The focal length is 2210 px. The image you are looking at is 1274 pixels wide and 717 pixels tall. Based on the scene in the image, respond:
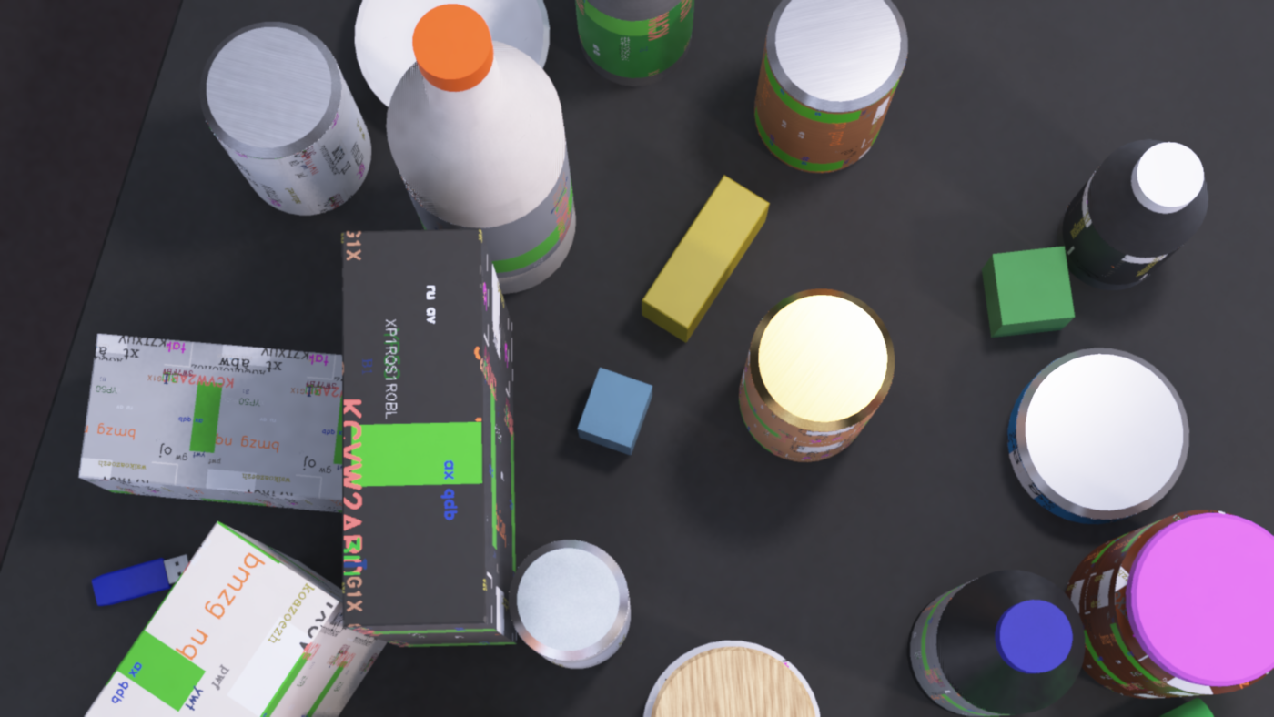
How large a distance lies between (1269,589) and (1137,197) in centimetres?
18.9

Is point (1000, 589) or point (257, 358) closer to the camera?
point (1000, 589)

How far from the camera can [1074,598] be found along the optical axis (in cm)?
106.9

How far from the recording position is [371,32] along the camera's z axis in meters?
1.136

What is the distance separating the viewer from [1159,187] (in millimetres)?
1003

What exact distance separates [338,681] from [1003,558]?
0.336 m

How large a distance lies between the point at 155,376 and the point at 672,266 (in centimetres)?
25.6

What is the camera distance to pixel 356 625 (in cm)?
88.7

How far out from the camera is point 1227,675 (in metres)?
0.947

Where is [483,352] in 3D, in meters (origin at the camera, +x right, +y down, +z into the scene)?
(-0.063, -0.002, 0.912)

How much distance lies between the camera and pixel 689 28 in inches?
43.75

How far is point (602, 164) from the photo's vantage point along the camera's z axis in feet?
3.744

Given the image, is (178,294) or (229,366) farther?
(178,294)

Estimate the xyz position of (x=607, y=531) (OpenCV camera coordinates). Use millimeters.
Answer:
(-15, 87, 1110)

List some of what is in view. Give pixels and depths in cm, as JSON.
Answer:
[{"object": "block", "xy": [1027, 291], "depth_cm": 109.3}]

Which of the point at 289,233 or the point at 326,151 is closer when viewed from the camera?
the point at 326,151

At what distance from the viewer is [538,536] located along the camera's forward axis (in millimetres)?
1109

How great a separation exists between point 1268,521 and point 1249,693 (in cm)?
8.6
